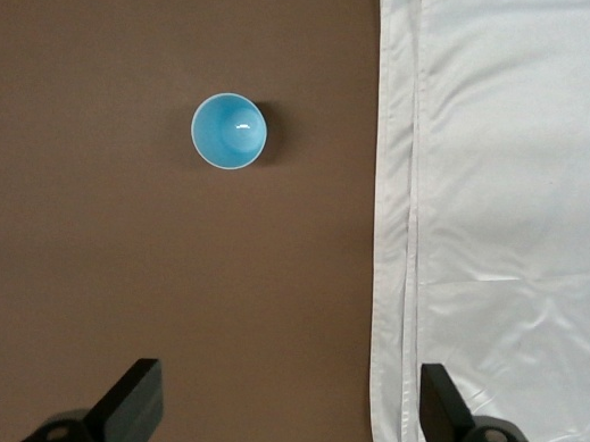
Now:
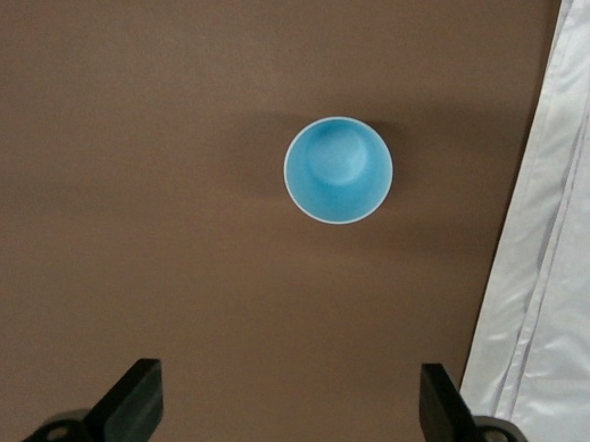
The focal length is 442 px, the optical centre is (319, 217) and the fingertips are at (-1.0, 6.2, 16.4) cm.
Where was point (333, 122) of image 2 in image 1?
[227, 99]
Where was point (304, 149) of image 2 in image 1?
[215, 127]
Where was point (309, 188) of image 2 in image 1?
[221, 152]
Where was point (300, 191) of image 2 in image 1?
[209, 152]
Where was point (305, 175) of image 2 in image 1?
[218, 145]
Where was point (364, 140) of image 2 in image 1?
[258, 115]
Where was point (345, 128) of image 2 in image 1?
[243, 108]
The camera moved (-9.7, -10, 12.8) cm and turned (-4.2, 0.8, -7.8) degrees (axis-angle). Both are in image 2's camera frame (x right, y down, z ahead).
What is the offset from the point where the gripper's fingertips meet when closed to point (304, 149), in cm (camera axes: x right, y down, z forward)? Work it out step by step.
Match in image 1: (215, 127)
Lens distortion: small
Corrected for the turn = (215, 127) rotated by (4.2, -0.8, 7.8) degrees = (222, 78)
Parallax in x = 222 - 304 = -82 px
Pixels from centre = 222 - 319 = -97 px
Depth = (focal length * move right - pixels from centre * move ahead) / parallax = (442 * (-9.7) - (-97) * 12.8) / (-82) = (-4287.4 - (-1241.6)) / (-82) = -3045.8 / (-82) = 37.1 cm
Right of the camera = (x - centre x) * depth / focal length = (304 - 319) * 37.1 / 442 = -1.3 cm
Down from the camera = (y - centre y) * depth / focal length = (149 - 217) * 37.1 / 442 = -5.7 cm
Offset = (right, down, depth) - fingertips = (-1.3, -5.7, 37.1) - (-1.0, 6.2, 16.4) = (-0.3, -11.9, 20.7) cm
If I closed now, would that point be between the fingertips? no
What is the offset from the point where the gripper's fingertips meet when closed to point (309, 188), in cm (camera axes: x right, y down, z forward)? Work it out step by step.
Match in image 1: (221, 152)
Lens distortion: small
Corrected for the turn = (221, 152) rotated by (4.2, -0.8, 7.8) degrees = (225, 105)
Parallax in x = 225 - 309 = -84 px
Pixels from centre = 225 - 319 = -94 px
Depth = (focal length * move right - pixels from centre * move ahead) / parallax = (442 * (-9.7) - (-94) * 12.8) / (-84) = (-4287.4 - (-1203.2)) / (-84) = -3084.2 / (-84) = 36.7 cm
Right of the camera = (x - centre x) * depth / focal length = (309 - 319) * 36.7 / 442 = -0.8 cm
Down from the camera = (y - centre y) * depth / focal length = (188 - 217) * 36.7 / 442 = -2.4 cm
Offset = (right, down, depth) - fingertips = (-0.8, -2.4, 36.7) - (-1.0, 6.2, 16.4) = (0.2, -8.6, 20.3) cm
If I closed now, would that point be between the fingertips? no
